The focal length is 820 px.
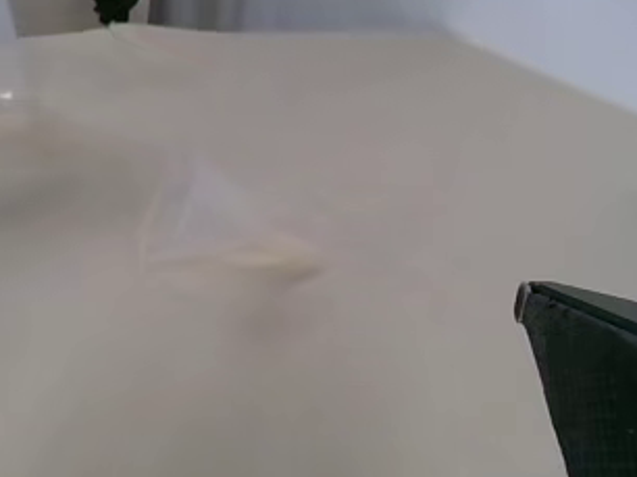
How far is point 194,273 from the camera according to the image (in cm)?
37.6

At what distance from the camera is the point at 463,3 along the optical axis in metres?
0.888

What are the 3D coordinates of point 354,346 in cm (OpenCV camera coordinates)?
(1.4, 4.5, 34.3)

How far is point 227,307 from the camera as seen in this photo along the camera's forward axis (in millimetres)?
354

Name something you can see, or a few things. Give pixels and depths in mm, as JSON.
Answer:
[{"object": "funnel", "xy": [217, 226], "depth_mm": 422}]

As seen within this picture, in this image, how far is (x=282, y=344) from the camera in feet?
1.099

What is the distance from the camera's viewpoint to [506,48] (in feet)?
2.827

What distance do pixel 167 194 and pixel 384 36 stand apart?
481 millimetres

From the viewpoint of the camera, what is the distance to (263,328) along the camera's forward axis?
345mm

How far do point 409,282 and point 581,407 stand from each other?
0.310m

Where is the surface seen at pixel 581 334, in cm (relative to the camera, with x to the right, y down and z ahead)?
(2.8, 1.0, 9.3)

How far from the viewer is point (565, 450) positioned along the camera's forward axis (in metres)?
0.098

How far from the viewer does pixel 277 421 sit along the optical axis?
0.943 feet
